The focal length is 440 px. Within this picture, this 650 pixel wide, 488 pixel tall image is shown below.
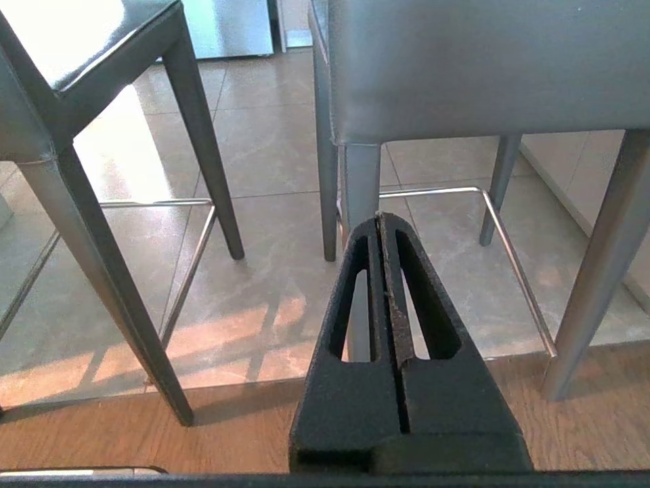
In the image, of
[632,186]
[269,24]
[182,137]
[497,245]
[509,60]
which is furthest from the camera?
[269,24]

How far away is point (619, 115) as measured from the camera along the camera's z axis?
1.331ft

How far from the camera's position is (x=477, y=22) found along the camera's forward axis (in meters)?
0.35

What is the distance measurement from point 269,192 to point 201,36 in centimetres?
114.3

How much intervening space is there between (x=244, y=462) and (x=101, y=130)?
4.464ft

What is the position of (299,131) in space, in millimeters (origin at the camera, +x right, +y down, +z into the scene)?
(-84, -393, 1534)

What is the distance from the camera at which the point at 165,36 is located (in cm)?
64.8

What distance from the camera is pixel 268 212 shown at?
120.4cm

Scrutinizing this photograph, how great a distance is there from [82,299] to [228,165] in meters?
0.60

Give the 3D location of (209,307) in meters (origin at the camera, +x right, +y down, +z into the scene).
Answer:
(-0.249, 0.138, 0.966)

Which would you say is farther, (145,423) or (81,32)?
(145,423)

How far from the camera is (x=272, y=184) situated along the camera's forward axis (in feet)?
4.26

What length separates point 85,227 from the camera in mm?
483

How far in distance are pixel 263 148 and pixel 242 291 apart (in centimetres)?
63.4

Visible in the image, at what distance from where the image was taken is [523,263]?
100.8cm

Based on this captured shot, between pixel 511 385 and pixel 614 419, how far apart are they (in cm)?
17.3

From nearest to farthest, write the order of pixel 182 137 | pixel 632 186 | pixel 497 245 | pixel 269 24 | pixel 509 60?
1. pixel 509 60
2. pixel 632 186
3. pixel 497 245
4. pixel 182 137
5. pixel 269 24

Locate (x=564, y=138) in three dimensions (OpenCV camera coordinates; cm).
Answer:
(58.0, -25.5, 102.4)

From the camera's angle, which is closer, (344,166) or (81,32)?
(344,166)

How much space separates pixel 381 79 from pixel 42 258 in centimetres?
91.2

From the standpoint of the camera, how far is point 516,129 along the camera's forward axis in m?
0.41

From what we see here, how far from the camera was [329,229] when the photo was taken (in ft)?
3.24

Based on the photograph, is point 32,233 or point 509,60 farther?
point 32,233
